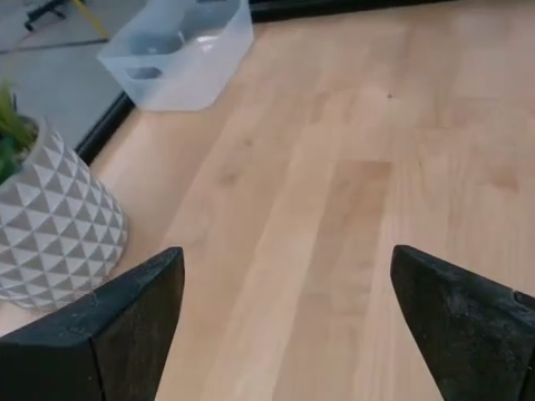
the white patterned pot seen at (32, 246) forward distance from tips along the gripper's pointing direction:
134 mm
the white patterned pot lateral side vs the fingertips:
Left
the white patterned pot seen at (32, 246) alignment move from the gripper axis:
171 mm left and 61 mm down
